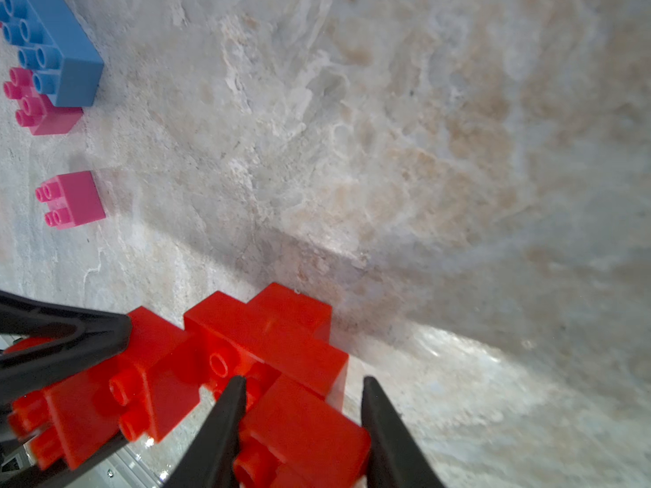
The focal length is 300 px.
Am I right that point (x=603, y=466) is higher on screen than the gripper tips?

No.

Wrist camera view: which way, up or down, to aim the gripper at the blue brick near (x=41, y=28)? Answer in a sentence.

Pointing the TCP at the blue brick near (x=41, y=28) means moving it in the image up.

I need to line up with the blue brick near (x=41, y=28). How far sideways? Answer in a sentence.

The off-center distance of the blue brick near (x=41, y=28) from the gripper centerline is 13.5 cm left.

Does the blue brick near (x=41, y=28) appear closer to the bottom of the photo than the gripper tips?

No.

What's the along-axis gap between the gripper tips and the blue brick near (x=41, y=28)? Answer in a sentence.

Measured along the approach axis, the fingertips are short of the blue brick near (x=41, y=28) by 10.9 cm.

